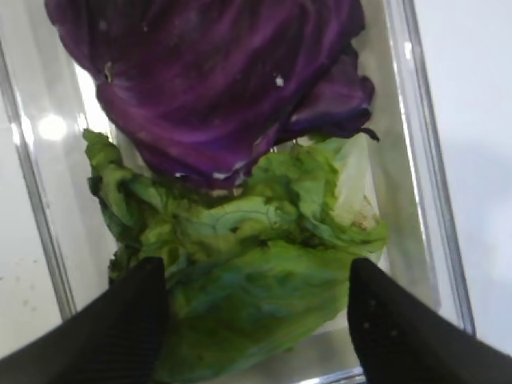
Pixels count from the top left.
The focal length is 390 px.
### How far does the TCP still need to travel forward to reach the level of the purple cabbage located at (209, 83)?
About 3.7 centimetres, forward only.

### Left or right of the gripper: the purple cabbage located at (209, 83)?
It's left for the purple cabbage located at (209, 83).

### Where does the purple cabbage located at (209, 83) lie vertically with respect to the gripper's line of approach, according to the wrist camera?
Nudge it 5.6 centimetres up.

